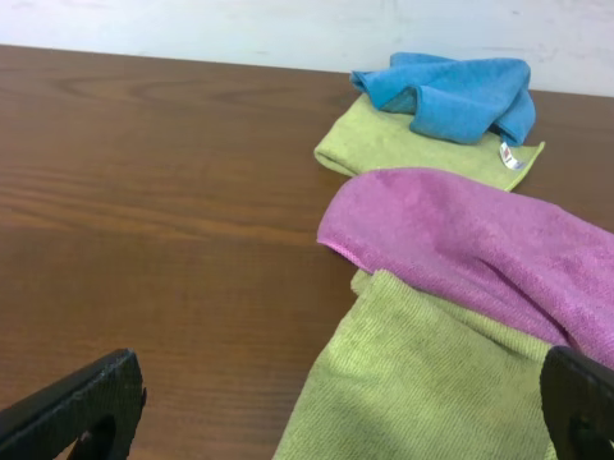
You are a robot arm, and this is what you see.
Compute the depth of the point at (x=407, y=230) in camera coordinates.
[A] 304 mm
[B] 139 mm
[A]
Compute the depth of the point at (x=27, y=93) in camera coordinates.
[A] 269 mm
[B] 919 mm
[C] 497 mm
[C]
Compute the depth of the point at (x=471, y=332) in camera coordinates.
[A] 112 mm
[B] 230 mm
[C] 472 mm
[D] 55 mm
[B]
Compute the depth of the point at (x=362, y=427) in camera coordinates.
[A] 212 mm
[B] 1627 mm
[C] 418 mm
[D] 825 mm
[A]
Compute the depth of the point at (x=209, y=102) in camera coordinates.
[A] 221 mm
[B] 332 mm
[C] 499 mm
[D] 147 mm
[C]
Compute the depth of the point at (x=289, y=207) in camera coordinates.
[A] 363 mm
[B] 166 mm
[A]
